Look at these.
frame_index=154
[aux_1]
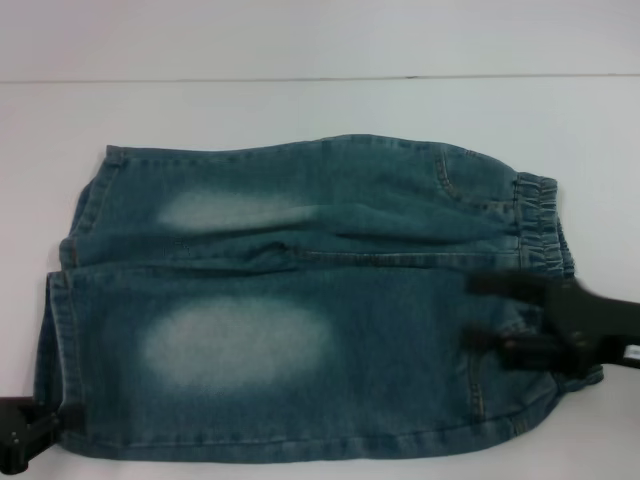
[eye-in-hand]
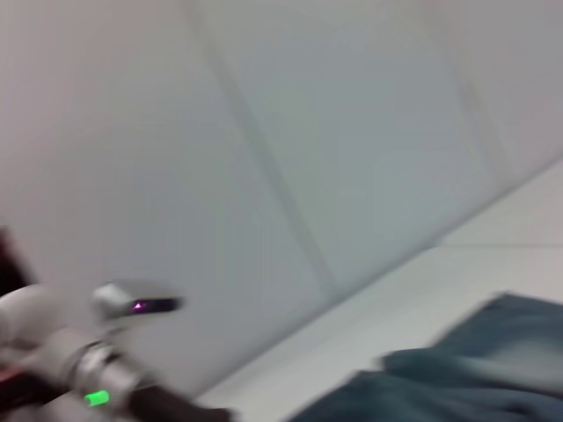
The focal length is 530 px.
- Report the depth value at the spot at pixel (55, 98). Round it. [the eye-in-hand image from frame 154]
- 79 cm from the camera.
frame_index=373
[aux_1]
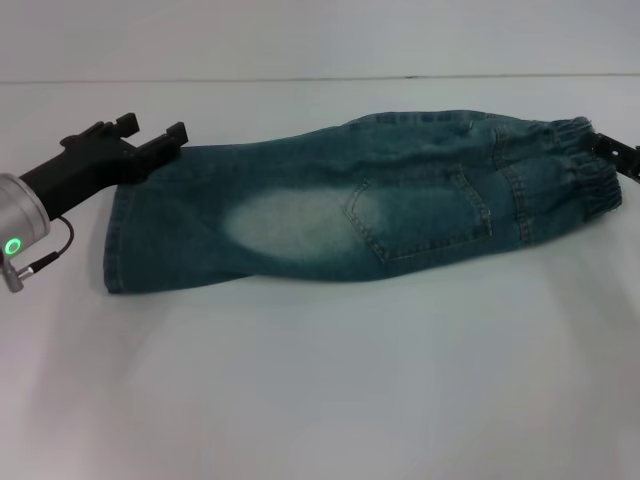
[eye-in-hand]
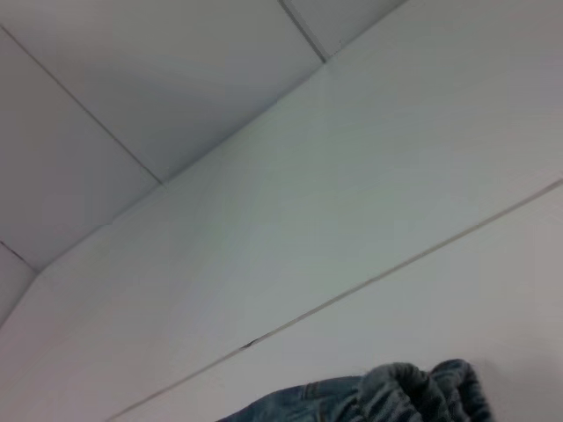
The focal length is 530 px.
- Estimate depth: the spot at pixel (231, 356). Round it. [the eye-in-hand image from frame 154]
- It's about 86 cm away.
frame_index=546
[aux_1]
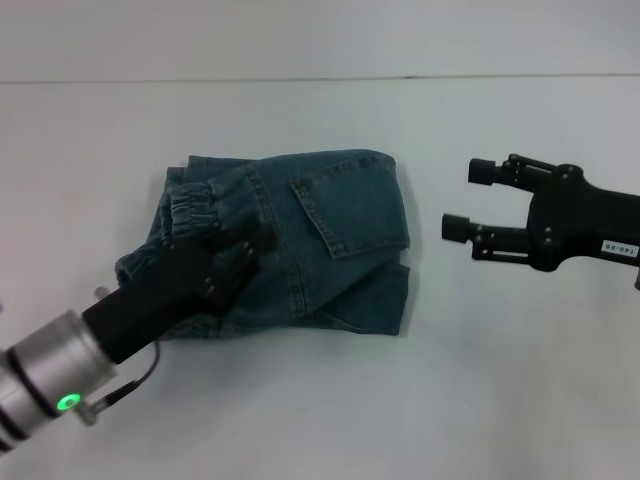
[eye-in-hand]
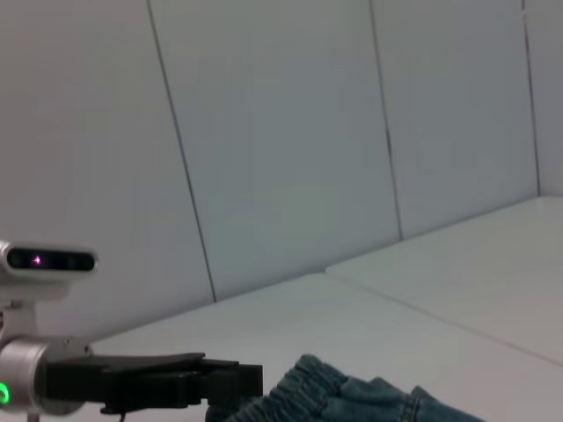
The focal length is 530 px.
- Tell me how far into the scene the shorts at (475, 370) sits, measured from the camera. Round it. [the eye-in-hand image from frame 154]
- That's 47 cm.
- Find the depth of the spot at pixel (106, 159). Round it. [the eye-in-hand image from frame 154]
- Close to 81 cm.
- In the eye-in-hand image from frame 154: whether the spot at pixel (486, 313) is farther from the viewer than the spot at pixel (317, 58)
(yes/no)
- no
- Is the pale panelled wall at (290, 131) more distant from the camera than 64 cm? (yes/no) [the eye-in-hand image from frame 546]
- yes
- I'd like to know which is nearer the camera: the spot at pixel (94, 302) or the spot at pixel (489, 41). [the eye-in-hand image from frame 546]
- Closer: the spot at pixel (94, 302)
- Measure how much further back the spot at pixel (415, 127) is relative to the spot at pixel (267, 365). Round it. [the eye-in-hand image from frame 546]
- My estimate is 38 cm.
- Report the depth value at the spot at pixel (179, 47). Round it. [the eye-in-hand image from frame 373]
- The depth is 87 cm.
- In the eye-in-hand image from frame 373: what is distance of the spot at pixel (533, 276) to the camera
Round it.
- Close to 29 cm.
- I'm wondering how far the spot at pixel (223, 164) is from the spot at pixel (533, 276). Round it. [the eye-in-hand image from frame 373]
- My estimate is 65 cm.
